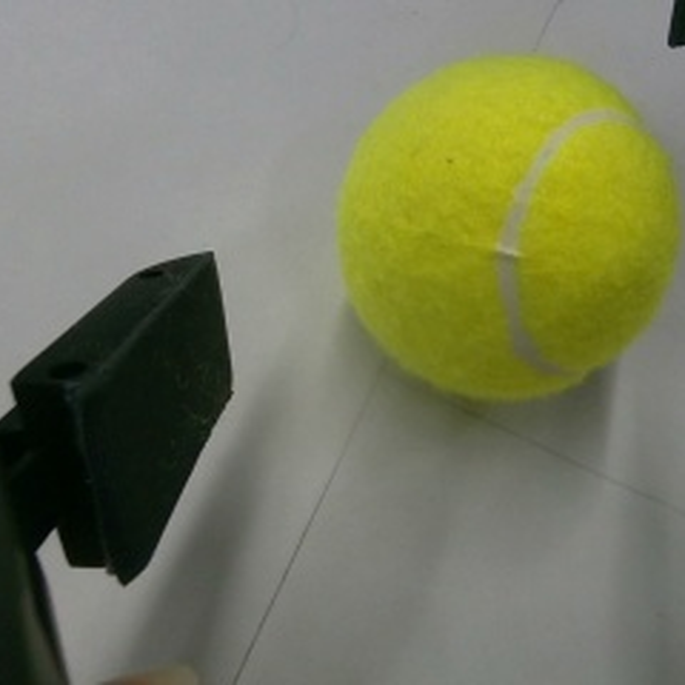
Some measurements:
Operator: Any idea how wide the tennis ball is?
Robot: ~60 mm
